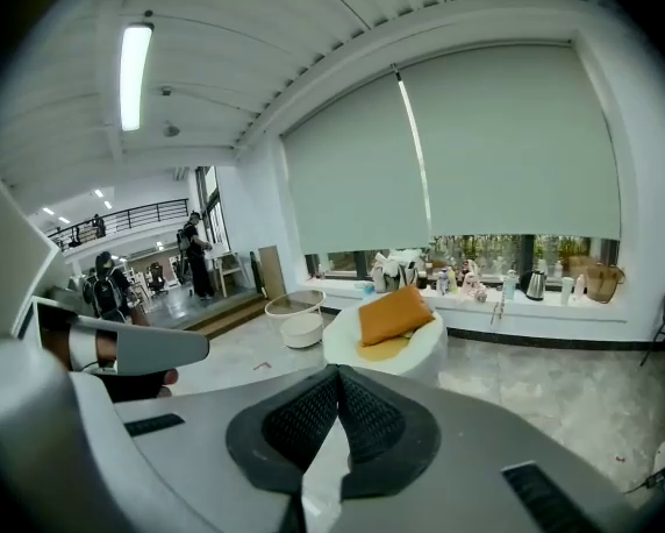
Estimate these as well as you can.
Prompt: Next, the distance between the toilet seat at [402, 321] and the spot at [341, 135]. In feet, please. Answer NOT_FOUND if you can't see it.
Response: NOT_FOUND

Prompt: Distance, the spot at [393, 211] to the pillow at [395, 313] in feet? Answer NOT_FOUND if you can't see it.
Response: Approximately 3.2 feet.

Prompt: depth from camera for the spot at [386, 369]
In feet, please.
Response: Approximately 2.8 feet.

Prompt: Need depth of the spot at [380, 270] from the camera. In feet, please.
Response: Approximately 5.4 feet.

Prompt: Where in the image do you see any seat, and how far from the camera (in feet)? Answer NOT_FOUND if you can't see it.
Response: [422, 343], 3.0 feet

